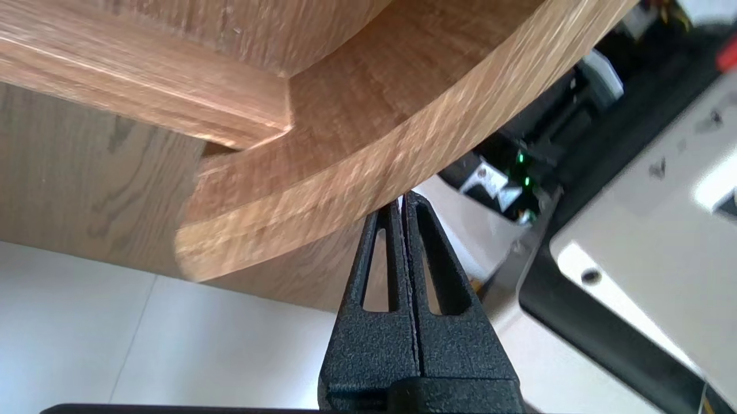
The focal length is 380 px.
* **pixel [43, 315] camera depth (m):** 0.711
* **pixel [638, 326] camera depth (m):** 0.222
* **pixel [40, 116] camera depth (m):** 0.656
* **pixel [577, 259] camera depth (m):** 0.219
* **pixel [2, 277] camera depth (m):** 0.734
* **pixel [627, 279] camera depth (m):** 0.173
